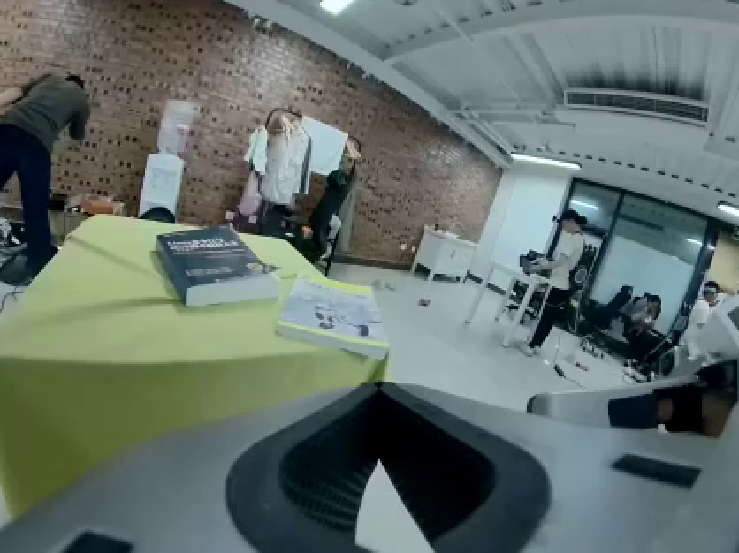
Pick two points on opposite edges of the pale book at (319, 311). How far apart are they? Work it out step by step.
Real size ≈ 18.9 cm
Edge pixels: (285, 303), (383, 328)
Size in pixels = √((383 - 285)² + (328 - 303)²) = 101 px
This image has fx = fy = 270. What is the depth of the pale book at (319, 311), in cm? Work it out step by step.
Distance = focal length · real size / size in pixels = 270 · 18.9 / 101 = 50.5 cm
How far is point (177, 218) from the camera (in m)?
2.358
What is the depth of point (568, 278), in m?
2.283
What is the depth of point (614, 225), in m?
3.796
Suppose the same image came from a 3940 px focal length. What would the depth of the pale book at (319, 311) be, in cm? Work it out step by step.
Distance = focal length · real size / size in pixels = 3940 · 18.9 / 101 = 737.3 cm
